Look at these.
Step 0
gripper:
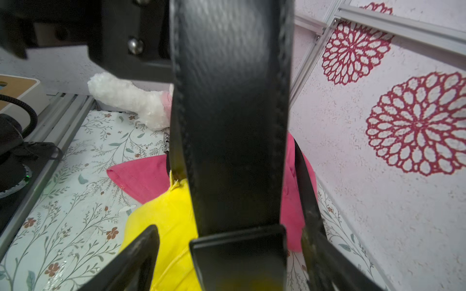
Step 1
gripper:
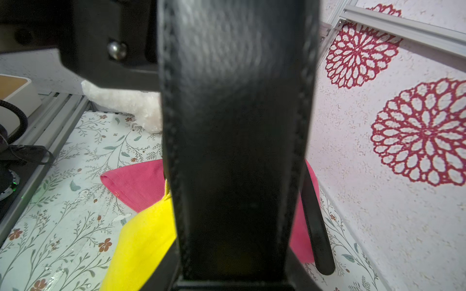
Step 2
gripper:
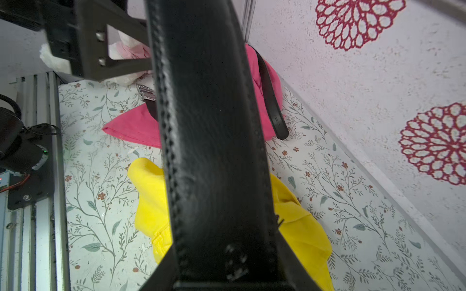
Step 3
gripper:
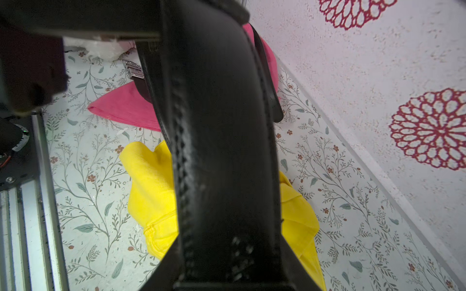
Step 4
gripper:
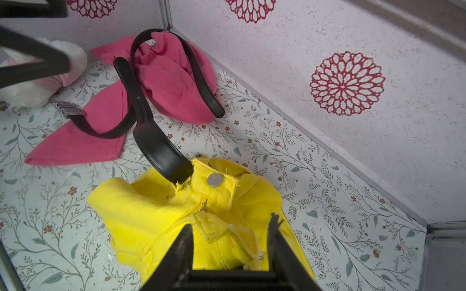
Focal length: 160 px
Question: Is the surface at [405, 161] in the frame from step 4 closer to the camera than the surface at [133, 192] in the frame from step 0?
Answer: no

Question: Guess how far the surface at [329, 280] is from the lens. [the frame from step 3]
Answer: ~34.8 centimeters

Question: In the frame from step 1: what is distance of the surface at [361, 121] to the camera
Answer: ~47.8 centimeters

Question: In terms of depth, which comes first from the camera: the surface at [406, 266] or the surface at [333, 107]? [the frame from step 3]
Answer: the surface at [406, 266]

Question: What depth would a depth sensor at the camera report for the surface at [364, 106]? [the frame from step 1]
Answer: ~46.9 centimeters

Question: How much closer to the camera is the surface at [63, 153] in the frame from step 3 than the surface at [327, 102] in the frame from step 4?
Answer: 13.4 centimeters

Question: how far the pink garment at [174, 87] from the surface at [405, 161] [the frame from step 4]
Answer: ~68.6 centimeters

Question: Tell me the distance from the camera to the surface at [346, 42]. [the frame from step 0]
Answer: ~52.5 centimeters

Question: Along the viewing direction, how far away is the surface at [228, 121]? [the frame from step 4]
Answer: ~54.2 centimeters

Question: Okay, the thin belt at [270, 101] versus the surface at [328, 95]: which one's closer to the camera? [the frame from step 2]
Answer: the thin belt at [270, 101]

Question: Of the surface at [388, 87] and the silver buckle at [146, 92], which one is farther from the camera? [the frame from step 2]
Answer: the silver buckle at [146, 92]

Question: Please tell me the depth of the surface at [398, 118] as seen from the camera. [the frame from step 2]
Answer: ~40.8 centimeters

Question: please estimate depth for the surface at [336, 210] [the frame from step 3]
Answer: ~41.4 centimeters

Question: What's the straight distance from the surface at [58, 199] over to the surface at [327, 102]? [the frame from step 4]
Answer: ~74.8 centimeters

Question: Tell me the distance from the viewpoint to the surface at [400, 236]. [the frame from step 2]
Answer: ~39.8 centimeters

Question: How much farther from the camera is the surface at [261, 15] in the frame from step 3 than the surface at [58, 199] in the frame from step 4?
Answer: 27.5 centimeters

